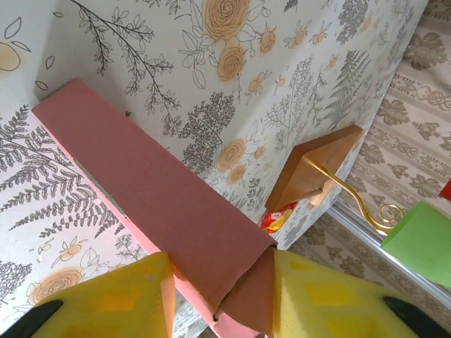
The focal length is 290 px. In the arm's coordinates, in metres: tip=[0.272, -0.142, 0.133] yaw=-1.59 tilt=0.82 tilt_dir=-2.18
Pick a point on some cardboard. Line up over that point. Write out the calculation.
Cardboard: pixel (171, 212)
Going straight down, the gripper lands at: (221, 266)
Error right in the picture ~ -0.001 m
Error up in the picture ~ 0.008 m
Picture right, in the arm's axes = (cos(yaw), sin(yaw)) = (cos(-1.59), sin(-1.59)) = (-0.019, -1.000)
Picture up, in the arm's axes = (-sin(yaw), cos(yaw)) = (1.000, -0.019)
Move = error right * picture right + error up * picture up = -0.001 * (-0.019, -1.000) + 0.008 * (1.000, -0.019) = (0.008, 0.001) m
Target = tip + move = (0.272, -0.142) + (0.008, 0.001) = (0.280, -0.141) m
Distance to move = sqrt(0.008**2 + 0.001**2) = 0.008 m
Lined up before the move (within 0.02 m)? 0.008 < 0.02, so yes
